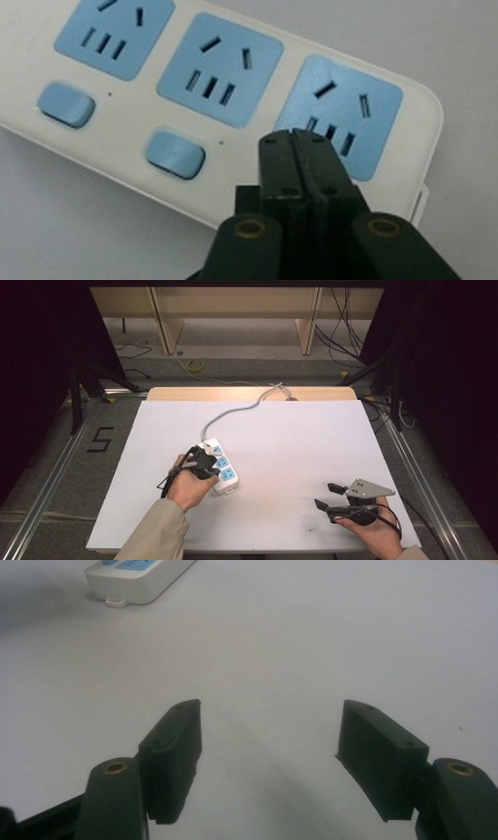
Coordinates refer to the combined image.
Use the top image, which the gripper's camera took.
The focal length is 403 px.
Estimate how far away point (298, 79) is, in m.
0.134
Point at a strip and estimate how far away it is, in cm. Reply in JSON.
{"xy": [34, 60], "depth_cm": 14.1}
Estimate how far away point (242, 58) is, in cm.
13.7
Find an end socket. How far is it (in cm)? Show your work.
Location: (339, 114)
Edge pixels: (292, 93), (387, 137)
Span in pixels = √((387 − 292)² + (137 − 93)²) = 105 px
Real span ≈ 3.4 cm
Depth = focal length × real span / span in pixels = 403 × 3.4 / 105 = 13.0 cm
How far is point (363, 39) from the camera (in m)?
0.172
